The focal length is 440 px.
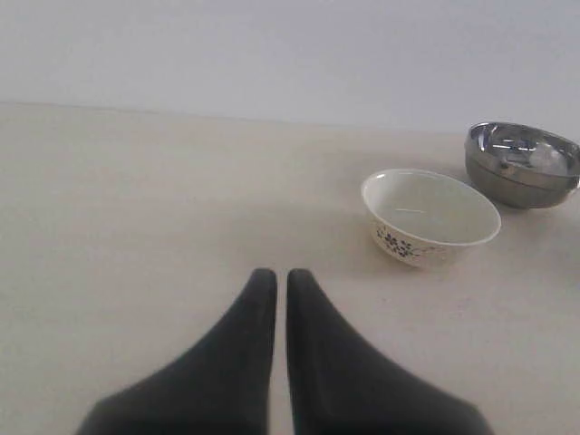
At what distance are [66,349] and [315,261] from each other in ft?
0.695

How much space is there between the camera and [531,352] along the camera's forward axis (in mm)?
345

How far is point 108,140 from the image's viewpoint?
597mm

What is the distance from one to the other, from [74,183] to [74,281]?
16.1cm

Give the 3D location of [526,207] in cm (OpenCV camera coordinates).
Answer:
(27.7, 1.2, 52.2)

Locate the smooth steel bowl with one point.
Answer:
(523, 165)

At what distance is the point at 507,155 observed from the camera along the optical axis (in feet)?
1.944

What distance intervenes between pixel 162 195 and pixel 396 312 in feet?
0.910

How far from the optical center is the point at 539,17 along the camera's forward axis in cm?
60.5

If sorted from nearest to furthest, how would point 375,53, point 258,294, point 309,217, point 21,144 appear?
point 258,294, point 309,217, point 21,144, point 375,53

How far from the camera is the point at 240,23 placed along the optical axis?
2.007 ft

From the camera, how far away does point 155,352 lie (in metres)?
0.322

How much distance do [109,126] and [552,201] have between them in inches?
22.61

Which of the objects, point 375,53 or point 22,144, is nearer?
point 22,144

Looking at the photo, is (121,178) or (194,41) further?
(194,41)

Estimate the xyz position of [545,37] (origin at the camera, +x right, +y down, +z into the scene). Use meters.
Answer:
(0.354, -0.221, 0.622)

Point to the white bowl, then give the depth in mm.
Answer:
(431, 217), 470 mm

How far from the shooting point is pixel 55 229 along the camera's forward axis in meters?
0.428

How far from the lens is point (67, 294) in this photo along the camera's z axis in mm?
363
